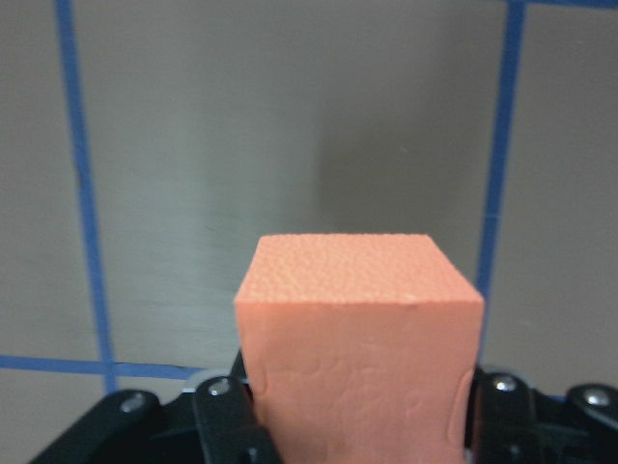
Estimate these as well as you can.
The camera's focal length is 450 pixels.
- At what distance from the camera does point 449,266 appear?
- roughly 124 millimetres
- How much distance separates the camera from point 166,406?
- roughly 102 millimetres
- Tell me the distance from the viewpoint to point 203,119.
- roughly 245 millimetres
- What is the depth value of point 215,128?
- roughly 246 millimetres
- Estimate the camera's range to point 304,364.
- roughly 111 millimetres
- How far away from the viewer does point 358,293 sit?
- roughly 110 millimetres
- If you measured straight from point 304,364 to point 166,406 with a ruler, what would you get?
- roughly 33 millimetres
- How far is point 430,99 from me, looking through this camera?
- roughly 240 millimetres
